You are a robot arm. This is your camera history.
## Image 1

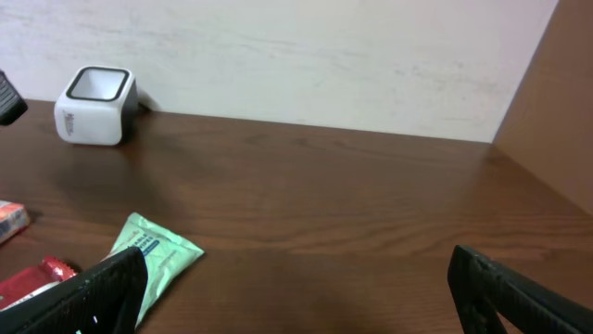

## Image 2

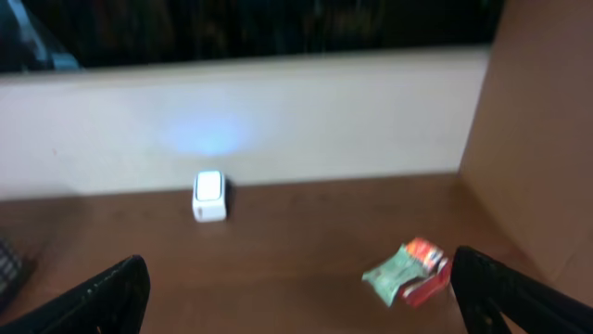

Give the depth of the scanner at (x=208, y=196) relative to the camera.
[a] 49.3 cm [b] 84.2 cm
b
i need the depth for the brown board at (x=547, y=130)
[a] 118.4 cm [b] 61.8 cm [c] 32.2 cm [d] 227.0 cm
b
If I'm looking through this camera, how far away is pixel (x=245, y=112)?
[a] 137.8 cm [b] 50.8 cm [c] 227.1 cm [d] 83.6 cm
d
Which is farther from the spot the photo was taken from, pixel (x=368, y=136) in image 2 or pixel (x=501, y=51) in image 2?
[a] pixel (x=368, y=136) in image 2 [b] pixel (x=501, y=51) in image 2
a
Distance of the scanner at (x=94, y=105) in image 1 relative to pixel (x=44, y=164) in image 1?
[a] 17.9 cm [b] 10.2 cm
b
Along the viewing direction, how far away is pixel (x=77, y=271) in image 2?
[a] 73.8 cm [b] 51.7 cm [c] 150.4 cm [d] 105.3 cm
a
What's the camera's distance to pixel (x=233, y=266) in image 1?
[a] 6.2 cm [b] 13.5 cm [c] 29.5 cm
c
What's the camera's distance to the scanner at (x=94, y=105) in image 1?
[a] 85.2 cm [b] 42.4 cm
b
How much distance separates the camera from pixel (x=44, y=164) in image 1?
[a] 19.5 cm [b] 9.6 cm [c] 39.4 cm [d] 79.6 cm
c
